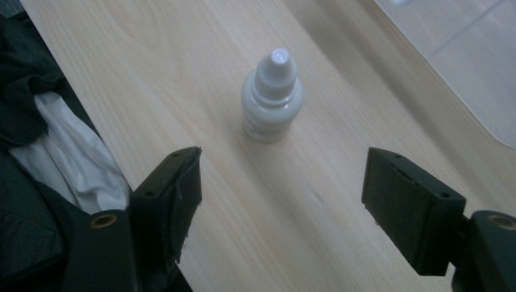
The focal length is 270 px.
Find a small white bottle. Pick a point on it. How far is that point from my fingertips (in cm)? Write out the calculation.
Where the fingertips would meet: at (278, 161), depth: about 11.2 cm
Small white bottle: at (273, 86), depth: about 11.0 cm
Forward = object depth - fingertip depth = 11.0 - 11.2 = -0.2 cm
Right of the fingertips: about -0.2 cm
Down from the fingertips: about -3.1 cm
Distance = sqrt(forward^2 + right^2 + down^2) = sqrt((-0.2)^2 + (-0.2)^2 + (-3.1)^2) = 3.1 cm
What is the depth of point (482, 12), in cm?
18.9
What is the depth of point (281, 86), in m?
0.111
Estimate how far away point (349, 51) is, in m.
0.187
